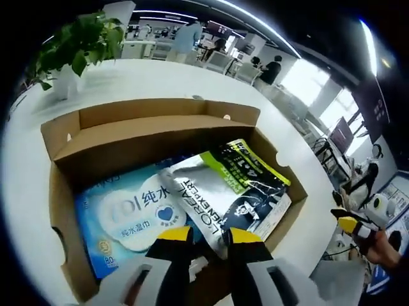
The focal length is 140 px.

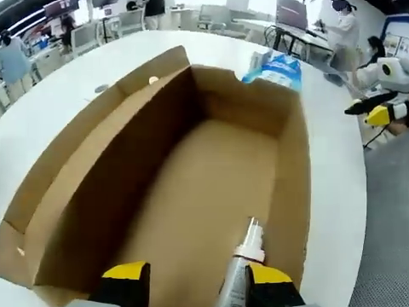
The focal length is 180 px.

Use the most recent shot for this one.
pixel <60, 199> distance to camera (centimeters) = 10.7
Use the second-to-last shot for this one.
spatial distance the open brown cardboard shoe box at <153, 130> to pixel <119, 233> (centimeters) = 11.4
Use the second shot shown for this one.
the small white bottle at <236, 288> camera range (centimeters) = 11.1
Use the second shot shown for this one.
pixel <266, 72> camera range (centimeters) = 35.8
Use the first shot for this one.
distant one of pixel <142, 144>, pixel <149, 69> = pixel <149, 69>
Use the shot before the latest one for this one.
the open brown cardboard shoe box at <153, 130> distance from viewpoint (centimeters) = 13.2
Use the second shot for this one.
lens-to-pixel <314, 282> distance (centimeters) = 13.1
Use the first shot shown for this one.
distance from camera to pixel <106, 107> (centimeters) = 17.4
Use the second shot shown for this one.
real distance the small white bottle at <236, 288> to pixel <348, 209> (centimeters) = 20.8
